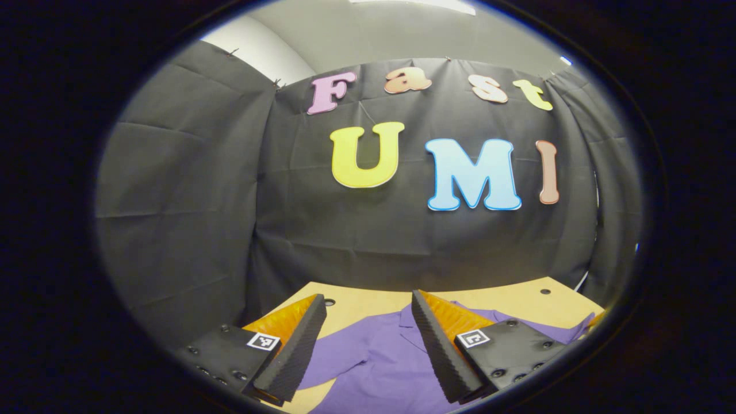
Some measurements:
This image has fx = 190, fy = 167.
lens-to-desk at (368, 301) distance: 624mm.
Euclidean distance the point at (358, 298) to the desk at (368, 301): 47mm.
true distance the point at (493, 295) to the point at (393, 332): 461mm.
range to the point at (493, 295): 545mm.
the point at (393, 332) depth value: 411mm.
proximity winner the point at (358, 298) vs the point at (314, 98): The point at (358, 298).
camera range to the point at (446, 99): 731mm.
